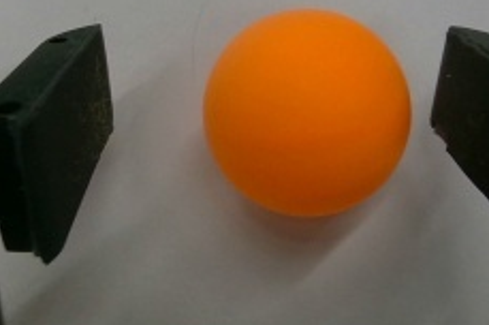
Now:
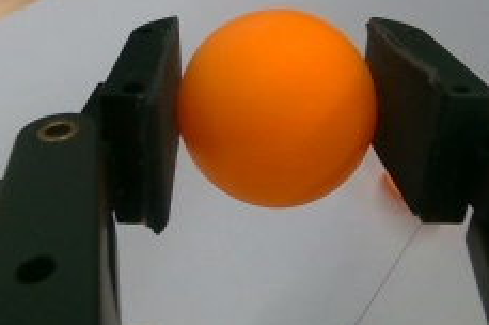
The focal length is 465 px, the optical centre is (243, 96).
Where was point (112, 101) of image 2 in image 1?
on the gripper
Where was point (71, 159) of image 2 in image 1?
on the gripper
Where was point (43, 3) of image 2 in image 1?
out of view
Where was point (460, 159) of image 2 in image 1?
on the gripper
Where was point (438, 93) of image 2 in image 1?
on the gripper
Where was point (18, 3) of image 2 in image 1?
out of view
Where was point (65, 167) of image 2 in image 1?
on the gripper
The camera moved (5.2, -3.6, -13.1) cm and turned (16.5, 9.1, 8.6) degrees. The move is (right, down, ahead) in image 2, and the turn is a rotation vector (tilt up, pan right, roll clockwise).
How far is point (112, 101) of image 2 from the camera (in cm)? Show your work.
Match in image 1: it moves with the camera, so can't triangulate
Depth by eye ≈ 7.9 cm
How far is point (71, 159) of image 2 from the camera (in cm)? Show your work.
Match in image 1: it moves with the camera, so can't triangulate
Depth by eye ≈ 6.9 cm
